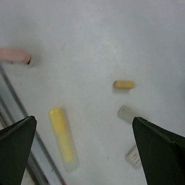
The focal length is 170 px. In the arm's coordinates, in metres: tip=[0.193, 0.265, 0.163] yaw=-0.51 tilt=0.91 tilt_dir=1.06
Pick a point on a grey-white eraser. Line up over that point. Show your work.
Grey-white eraser: at (128, 112)
Where the gripper would land: (84, 113)
Offset right in the picture: about 0.083 m
Offset up in the picture: about 0.002 m
Picture right, in the arm's axes = (cos(yaw), sin(yaw)) = (cos(-0.51), sin(-0.51)) = (0.873, -0.488)
Picture up, in the arm's axes = (-sin(yaw), cos(yaw)) = (0.488, 0.873)
Move = offset right * picture right + offset up * picture up = 0.083 * (0.873, -0.488) + 0.002 * (0.488, 0.873) = (0.073, -0.039) m
Goal = tip + move = (0.193, 0.265) + (0.073, -0.039) = (0.266, 0.226) m
Length of the move = sqrt(0.073^2 + (-0.039)^2) = 0.083 m
Lined up before moving (within 0.02 m)? 0.083 >= 0.02, so no
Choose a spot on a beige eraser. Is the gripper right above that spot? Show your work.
Beige eraser: at (123, 84)
Where the gripper would land: (84, 113)
Offset right in the picture: about 0.072 m
Offset up in the picture: about 0.052 m
Picture right, in the arm's axes = (cos(yaw), sin(yaw)) = (cos(-0.51), sin(-0.51)) = (0.873, -0.488)
Picture up, in the arm's axes = (-sin(yaw), cos(yaw)) = (0.488, 0.873)
Move = offset right * picture right + offset up * picture up = 0.072 * (0.873, -0.488) + 0.052 * (0.488, 0.873) = (0.088, 0.010) m
Goal = tip + move = (0.193, 0.265) + (0.088, 0.010) = (0.281, 0.275) m
Length of the move = sqrt(0.088^2 + 0.010^2) = 0.089 m
Lined up (within 0.02 m)? 0.089 >= 0.02, so no
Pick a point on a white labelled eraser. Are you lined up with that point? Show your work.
White labelled eraser: at (133, 156)
Where the gripper would land: (84, 113)
Offset right in the picture: about 0.089 m
Offset up in the picture: about -0.077 m
Picture right, in the arm's axes = (cos(yaw), sin(yaw)) = (cos(-0.51), sin(-0.51)) = (0.873, -0.488)
Picture up, in the arm's axes = (-sin(yaw), cos(yaw)) = (0.488, 0.873)
Move = offset right * picture right + offset up * picture up = 0.089 * (0.873, -0.488) + (-0.077) * (0.488, 0.873) = (0.040, -0.111) m
Goal = tip + move = (0.193, 0.265) + (0.040, -0.111) = (0.233, 0.154) m
Length of the move = sqrt(0.040^2 + (-0.111)^2) = 0.118 m
Lined up (within 0.02 m)? 0.118 >= 0.02, so no
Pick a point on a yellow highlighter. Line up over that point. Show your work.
Yellow highlighter: at (61, 137)
Where the gripper would land: (84, 113)
Offset right in the picture: about -0.041 m
Offset up in the picture: about -0.045 m
Picture right, in the arm's axes = (cos(yaw), sin(yaw)) = (cos(-0.51), sin(-0.51)) = (0.873, -0.488)
Picture up, in the arm's axes = (-sin(yaw), cos(yaw)) = (0.488, 0.873)
Move = offset right * picture right + offset up * picture up = -0.041 * (0.873, -0.488) + (-0.045) * (0.488, 0.873) = (-0.058, -0.019) m
Goal = tip + move = (0.193, 0.265) + (-0.058, -0.019) = (0.135, 0.246) m
Length of the move = sqrt((-0.058)^2 + (-0.019)^2) = 0.061 m
Lined up before moving (within 0.02 m)? 0.061 >= 0.02, so no
